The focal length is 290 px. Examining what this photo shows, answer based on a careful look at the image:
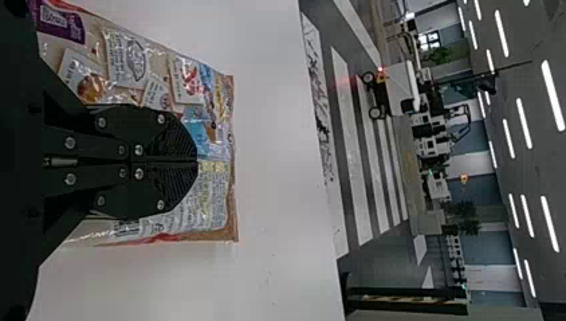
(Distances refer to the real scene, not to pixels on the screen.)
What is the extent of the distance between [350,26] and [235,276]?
15.757 feet

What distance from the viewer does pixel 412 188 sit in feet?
21.193

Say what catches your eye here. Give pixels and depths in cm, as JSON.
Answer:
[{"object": "printed bag", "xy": [209, 195], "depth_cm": 25.3}]

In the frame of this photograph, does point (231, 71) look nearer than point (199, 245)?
No

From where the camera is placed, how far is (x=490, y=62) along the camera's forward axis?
9027 mm

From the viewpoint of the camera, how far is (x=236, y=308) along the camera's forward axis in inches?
12.03

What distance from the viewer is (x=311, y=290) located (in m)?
0.447

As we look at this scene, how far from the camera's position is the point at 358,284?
276.7cm

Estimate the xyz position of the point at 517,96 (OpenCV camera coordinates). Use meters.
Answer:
(5.748, -1.584, 6.996)

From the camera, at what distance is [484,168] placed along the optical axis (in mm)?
12681

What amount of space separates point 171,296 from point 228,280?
0.231ft

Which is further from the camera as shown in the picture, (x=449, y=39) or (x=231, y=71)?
(x=449, y=39)

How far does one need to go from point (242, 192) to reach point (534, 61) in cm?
722.0

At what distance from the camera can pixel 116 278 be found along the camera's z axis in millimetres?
210

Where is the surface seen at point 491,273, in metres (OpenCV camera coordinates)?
(8.902, 4.815, 12.192)

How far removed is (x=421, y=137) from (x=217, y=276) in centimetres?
916.5

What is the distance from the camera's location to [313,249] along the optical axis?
472 millimetres

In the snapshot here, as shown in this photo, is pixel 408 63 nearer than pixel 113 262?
No
